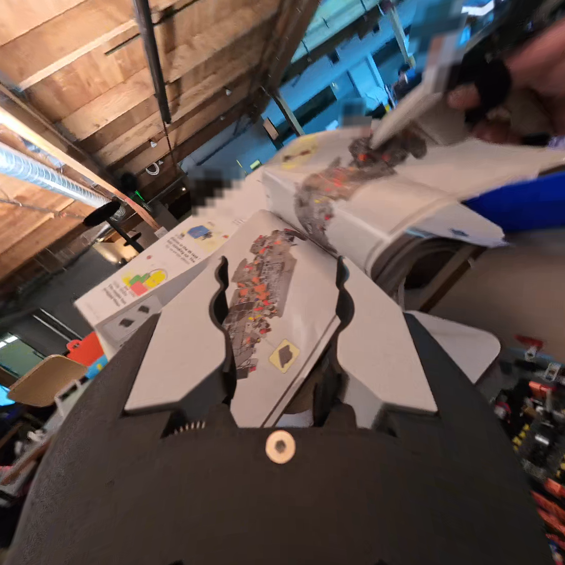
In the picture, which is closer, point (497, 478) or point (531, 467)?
point (497, 478)

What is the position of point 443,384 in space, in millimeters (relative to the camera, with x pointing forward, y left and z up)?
(65, -44, -28)

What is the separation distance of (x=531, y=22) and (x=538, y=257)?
1.119 ft

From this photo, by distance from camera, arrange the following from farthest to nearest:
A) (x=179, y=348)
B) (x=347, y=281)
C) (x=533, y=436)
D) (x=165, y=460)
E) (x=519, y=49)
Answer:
(x=533, y=436) → (x=519, y=49) → (x=347, y=281) → (x=179, y=348) → (x=165, y=460)

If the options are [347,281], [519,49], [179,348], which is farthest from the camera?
[519,49]

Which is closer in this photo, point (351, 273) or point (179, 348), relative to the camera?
point (179, 348)

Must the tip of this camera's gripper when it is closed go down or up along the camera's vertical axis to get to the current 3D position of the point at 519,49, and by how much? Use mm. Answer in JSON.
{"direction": "up", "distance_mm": 155}

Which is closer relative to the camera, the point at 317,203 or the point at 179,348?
the point at 179,348

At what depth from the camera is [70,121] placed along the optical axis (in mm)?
3322

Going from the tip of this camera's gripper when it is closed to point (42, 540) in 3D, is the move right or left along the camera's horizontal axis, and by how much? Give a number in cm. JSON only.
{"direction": "left", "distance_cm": 4.2}

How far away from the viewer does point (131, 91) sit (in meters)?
3.52

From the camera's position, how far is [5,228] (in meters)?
4.20

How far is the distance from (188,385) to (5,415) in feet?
20.62

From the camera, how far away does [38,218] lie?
4.35 metres

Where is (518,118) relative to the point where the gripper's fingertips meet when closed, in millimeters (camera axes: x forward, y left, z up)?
(51, -202, 125)

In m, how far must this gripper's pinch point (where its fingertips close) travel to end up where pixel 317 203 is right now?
0.11

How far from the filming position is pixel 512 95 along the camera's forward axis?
7.65 inches

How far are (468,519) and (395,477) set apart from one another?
0.038 ft

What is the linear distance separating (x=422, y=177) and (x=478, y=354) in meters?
0.26

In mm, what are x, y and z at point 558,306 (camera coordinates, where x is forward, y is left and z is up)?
(308, -358, -31)

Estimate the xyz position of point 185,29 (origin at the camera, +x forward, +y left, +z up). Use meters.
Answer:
(3.432, 1.399, 3.662)

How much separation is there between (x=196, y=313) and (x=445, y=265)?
0.55 metres

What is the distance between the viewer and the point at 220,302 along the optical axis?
10.1 centimetres

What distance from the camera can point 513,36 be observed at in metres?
0.17

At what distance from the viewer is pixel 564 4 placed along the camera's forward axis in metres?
0.17

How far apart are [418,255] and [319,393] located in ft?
0.88

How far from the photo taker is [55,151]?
206.0cm
